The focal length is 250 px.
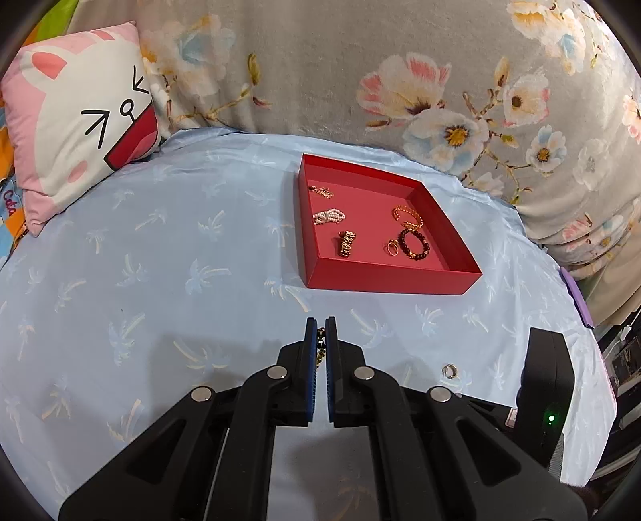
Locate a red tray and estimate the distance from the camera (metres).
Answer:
(385, 283), 0.272 metres

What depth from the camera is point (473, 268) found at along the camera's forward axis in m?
0.309

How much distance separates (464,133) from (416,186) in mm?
219

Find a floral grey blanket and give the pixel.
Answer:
(361,68)

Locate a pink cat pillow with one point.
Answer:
(80, 120)

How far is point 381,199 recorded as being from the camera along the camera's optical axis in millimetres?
442

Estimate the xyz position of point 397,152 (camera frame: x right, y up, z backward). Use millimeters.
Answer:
(188, 262, -540)

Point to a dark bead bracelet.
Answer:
[415, 243]

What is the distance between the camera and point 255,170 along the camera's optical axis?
395mm

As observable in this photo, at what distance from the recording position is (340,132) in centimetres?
50.4

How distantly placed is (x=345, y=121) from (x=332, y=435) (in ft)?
1.802

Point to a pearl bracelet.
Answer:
(329,217)

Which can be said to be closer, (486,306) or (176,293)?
(176,293)

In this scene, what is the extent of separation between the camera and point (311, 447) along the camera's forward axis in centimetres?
15.1

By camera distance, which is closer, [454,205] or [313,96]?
[313,96]

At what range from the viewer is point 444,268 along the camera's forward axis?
356mm

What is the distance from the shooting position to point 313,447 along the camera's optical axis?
151 millimetres

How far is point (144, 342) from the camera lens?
16.6 cm

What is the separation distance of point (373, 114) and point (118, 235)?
51.7 centimetres

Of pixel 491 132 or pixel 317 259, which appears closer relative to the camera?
pixel 317 259

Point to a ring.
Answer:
[449, 371]

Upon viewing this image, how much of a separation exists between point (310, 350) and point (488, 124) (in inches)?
25.20

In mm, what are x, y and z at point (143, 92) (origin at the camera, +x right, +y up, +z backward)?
(-347, 327, -301)
